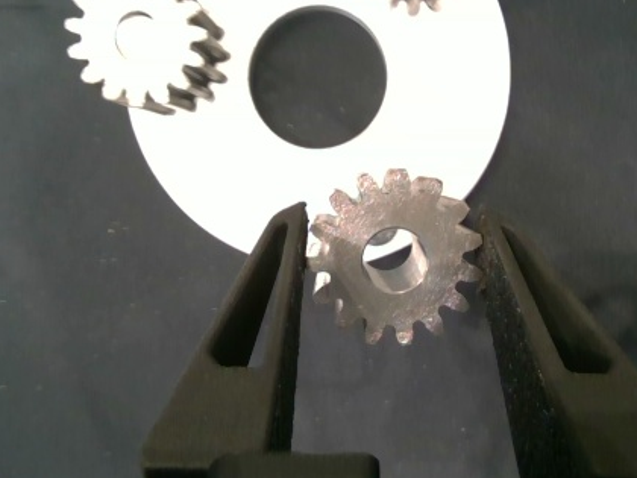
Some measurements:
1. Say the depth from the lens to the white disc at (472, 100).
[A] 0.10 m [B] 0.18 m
[B] 0.18 m
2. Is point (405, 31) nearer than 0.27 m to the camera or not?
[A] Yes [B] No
[A] Yes
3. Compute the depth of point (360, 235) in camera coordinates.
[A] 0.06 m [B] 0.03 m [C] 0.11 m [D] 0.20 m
[C] 0.11 m
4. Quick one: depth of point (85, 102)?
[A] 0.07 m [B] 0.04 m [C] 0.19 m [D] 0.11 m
[C] 0.19 m
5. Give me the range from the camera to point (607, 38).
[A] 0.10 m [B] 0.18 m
[B] 0.18 m
